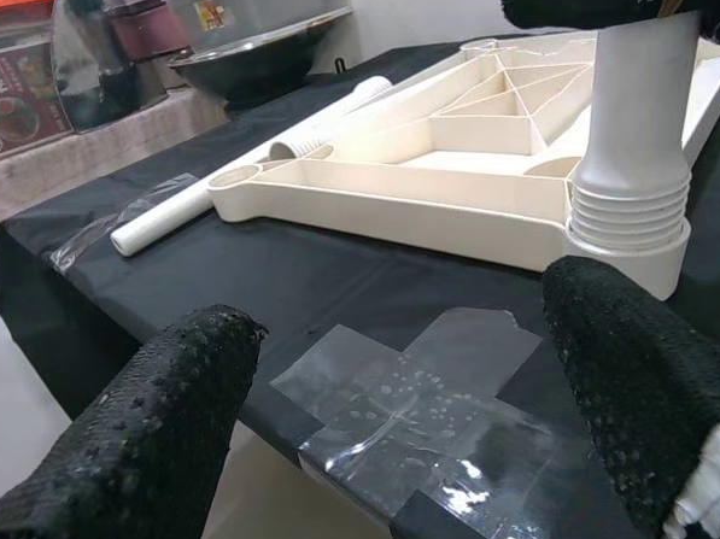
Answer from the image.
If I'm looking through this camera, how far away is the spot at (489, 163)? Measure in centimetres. Relative to the camera, the spot at (489, 163) sits at a depth of 43.3 centimetres.
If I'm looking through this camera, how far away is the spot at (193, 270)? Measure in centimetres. Relative to the camera, the spot at (193, 270) sits at a depth of 40.1 centimetres.
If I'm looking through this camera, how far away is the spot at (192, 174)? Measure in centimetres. Relative to the camera, the spot at (192, 174) sits at a depth of 58.6 centimetres.
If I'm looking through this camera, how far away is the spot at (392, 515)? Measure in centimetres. Relative to the camera, the spot at (392, 515) sits at a depth of 18.8 centimetres.
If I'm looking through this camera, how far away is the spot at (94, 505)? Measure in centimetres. Relative to the camera, the spot at (94, 505) sits at a depth of 5.5 centimetres.
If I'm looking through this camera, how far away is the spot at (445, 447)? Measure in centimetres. Relative to the camera, the spot at (445, 447) sits at a depth of 20.5 centimetres.
